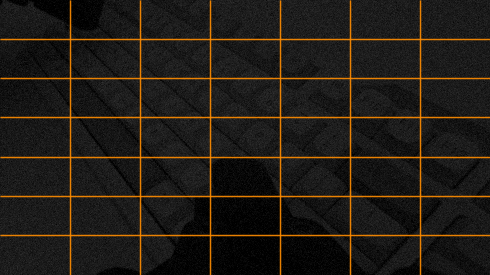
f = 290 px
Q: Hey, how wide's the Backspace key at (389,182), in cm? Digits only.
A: 1.7
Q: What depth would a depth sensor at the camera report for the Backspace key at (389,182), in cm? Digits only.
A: 12.0
